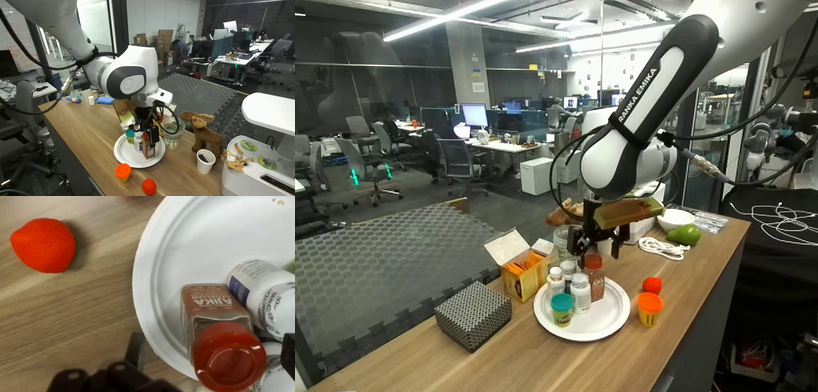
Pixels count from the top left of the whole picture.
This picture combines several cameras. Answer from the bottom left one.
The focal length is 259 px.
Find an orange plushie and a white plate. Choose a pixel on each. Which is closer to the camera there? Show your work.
Orange plushie: pixel (43, 246), depth ≈ 19.3 cm
White plate: pixel (241, 226), depth ≈ 22.8 cm
Depths: 19.3 < 22.8
Closer to the camera: orange plushie
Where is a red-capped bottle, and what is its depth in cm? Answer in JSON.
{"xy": [222, 336], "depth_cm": 14.8}
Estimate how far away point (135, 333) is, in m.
0.153
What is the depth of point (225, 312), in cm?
17.5
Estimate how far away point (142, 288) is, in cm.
22.7
